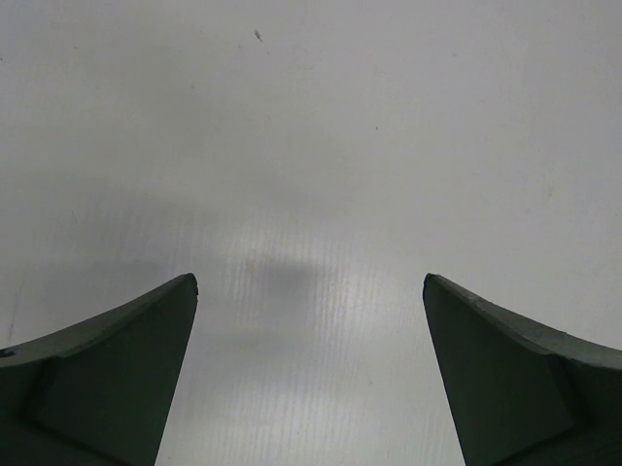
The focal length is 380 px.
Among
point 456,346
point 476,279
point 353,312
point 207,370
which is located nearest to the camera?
point 456,346

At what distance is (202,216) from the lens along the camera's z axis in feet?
0.665

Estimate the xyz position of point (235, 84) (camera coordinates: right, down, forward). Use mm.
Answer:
(-44, -86, 213)

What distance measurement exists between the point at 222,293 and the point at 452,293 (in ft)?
0.409

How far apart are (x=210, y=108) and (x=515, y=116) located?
0.688 feet

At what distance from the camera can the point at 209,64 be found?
8.24 inches

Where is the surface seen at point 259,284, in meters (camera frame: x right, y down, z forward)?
(-0.030, 0.025, 0.209)

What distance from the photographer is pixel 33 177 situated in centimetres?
18.1

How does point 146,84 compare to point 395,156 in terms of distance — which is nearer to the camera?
point 146,84

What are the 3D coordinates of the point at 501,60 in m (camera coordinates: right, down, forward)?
(0.134, -0.127, 0.269)

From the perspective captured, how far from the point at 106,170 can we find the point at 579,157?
31.9cm

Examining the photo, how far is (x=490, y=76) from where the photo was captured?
0.265 metres

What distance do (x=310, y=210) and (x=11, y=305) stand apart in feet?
0.504

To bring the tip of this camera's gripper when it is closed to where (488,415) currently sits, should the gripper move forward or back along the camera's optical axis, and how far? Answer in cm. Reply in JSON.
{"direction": "back", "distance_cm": 5.4}

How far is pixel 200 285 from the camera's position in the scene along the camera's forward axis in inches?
7.88

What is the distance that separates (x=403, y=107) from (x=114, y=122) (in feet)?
0.554

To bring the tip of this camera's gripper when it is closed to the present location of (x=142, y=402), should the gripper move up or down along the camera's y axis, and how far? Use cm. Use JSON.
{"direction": "down", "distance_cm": 2.7}

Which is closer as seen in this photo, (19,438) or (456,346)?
(19,438)

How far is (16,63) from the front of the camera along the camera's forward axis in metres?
0.183

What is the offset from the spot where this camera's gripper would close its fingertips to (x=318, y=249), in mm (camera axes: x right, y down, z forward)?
(4, -11, 70)

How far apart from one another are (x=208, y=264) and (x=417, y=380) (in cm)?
14.3

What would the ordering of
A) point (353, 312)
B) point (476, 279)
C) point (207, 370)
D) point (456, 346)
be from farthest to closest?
1. point (476, 279)
2. point (353, 312)
3. point (207, 370)
4. point (456, 346)

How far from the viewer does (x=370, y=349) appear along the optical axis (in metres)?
0.225

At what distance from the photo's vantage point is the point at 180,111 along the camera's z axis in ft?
0.667

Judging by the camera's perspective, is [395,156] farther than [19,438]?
Yes

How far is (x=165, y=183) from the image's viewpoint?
19.9cm

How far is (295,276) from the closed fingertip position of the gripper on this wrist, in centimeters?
6.6
